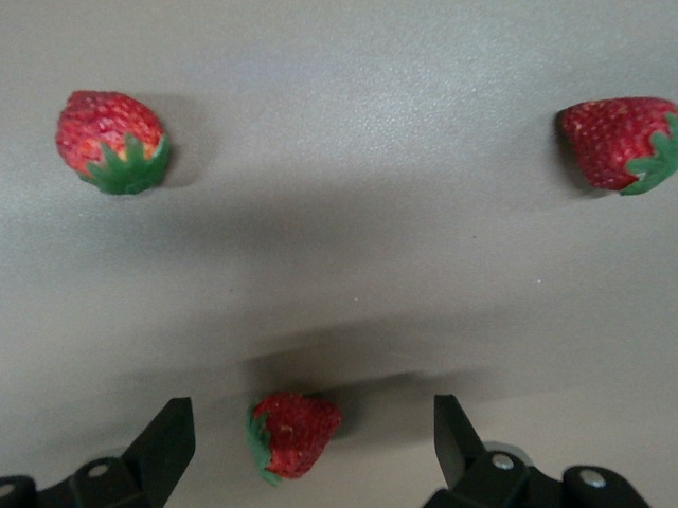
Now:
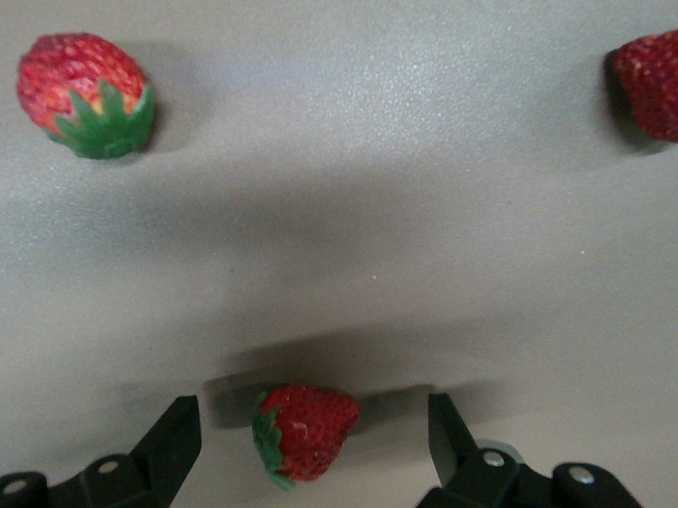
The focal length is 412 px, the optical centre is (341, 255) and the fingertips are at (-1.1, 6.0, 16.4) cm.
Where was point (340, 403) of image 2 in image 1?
[323, 410]
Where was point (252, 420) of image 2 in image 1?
[246, 421]
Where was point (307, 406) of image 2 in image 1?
[294, 411]
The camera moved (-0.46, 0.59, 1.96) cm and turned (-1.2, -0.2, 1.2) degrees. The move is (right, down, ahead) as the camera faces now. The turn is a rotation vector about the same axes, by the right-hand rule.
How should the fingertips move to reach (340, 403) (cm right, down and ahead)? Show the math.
Match in image 1: (323, 410)
Lens distortion: small
With the camera's turn undone = (323, 410) rotated by (1.2, 0.2, -1.2) degrees = (328, 401)
Disparity in x = 328 - 340 = -12 px
Pixels from centre = 328 - 341 = -13 px
Depth = (focal length * move right - pixels from centre * move ahead) / disparity = (412 * (-0.46) - (-13) * 1.96) / (-12) = (-189.52 - (-25.48)) / (-12) = -164.04 / (-12) = 13.7 cm
Right of the camera = (x - centre x) * depth / focal length = (340 - 341) * 13.7 / 412 = 0.0 cm
Down from the camera = (y - centre y) * depth / focal length = (403 - 255) * 13.7 / 412 = 4.9 cm
From the fingertips = (right, down, depth) - fingertips = (0.0, 4.9, 13.7) - (-1.1, 6.0, 16.4) = (1.1, -1.1, -2.7) cm
Would closing now pinch that exact spot? maybe
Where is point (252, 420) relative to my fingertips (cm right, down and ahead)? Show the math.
Match in image 1: (246, 421)
Lens distortion: small
With the camera's turn undone = (246, 421) rotated by (1.2, 0.2, -1.2) degrees = (252, 413)
Disparity in y = 413 - 420 = -7 px, too small to triangulate
Depth ≈ 14.4 cm
Right of the camera = (x - centre x) * depth / focal length = (252 - 341) * 14.4 / 412 = -3.1 cm
Down from the camera = (y - centre y) * depth / focal length = (420 - 255) * 14.4 / 412 = 5.8 cm
From the fingertips = (right, down, depth) - fingertips = (-3.1, 5.8, 14.4) - (-1.1, 6.0, 16.4) = (-2.0, -0.2, -2.0) cm
Would closing now pinch that exact spot? maybe
